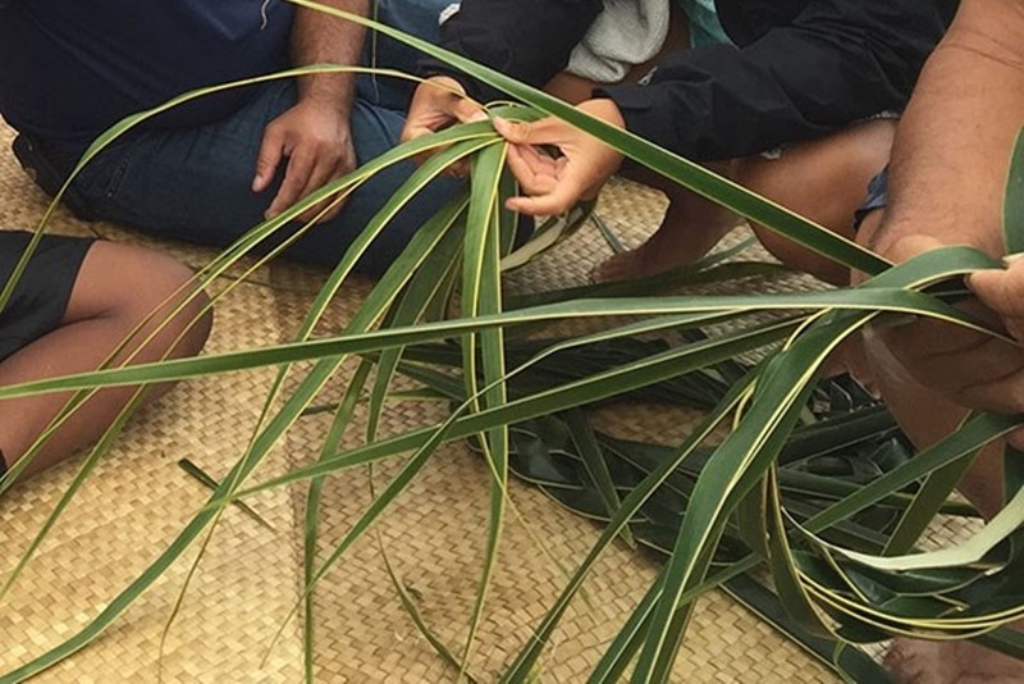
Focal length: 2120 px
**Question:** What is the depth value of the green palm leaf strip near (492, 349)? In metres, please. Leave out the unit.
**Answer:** 2.36

